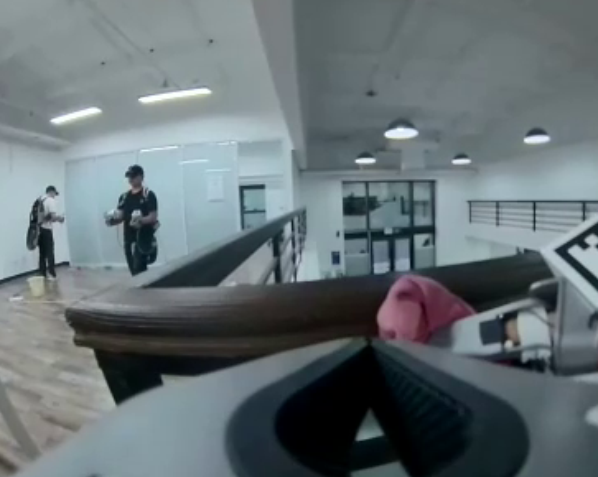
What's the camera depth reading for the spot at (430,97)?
4.3 m
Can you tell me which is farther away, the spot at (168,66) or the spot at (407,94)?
the spot at (407,94)
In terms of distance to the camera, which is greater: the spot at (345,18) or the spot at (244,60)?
the spot at (244,60)
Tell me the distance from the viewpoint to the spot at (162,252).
4.7 m
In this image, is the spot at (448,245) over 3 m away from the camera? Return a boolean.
true
